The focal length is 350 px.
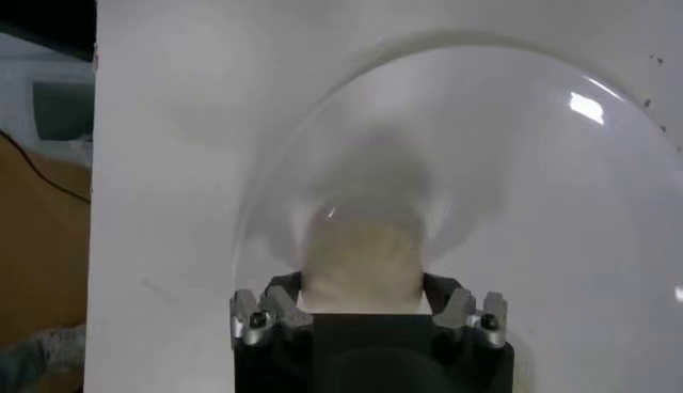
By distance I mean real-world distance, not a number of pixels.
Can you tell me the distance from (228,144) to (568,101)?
0.761ft

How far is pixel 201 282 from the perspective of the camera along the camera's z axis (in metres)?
0.250

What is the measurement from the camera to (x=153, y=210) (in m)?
0.250

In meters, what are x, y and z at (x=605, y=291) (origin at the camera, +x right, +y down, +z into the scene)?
(0.186, 0.067, 0.248)

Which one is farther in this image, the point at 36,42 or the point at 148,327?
the point at 36,42

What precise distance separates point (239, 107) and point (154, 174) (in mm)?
78

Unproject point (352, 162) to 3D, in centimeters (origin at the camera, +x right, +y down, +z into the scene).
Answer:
(0.5, -2.4, 23.6)

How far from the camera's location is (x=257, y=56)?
0.813ft

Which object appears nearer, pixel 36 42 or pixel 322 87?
pixel 322 87

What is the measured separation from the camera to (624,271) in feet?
0.810

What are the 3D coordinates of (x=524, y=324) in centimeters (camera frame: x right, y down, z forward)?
(12.9, 9.0, 24.9)

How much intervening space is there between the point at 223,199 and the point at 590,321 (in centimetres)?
27.8

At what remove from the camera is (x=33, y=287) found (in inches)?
37.07

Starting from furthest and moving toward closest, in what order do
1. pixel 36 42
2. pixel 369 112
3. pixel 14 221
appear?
pixel 14 221 → pixel 36 42 → pixel 369 112

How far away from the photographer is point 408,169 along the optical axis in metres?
0.241

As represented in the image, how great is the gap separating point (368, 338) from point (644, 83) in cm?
26.8

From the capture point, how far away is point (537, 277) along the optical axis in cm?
24.8

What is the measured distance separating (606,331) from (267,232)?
25.1 centimetres

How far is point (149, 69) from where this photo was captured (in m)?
0.248

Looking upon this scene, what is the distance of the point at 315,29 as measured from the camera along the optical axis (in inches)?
9.74

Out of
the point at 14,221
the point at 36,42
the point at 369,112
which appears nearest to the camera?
the point at 369,112

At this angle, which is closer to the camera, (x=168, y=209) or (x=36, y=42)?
(x=168, y=209)

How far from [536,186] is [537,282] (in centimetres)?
6.9
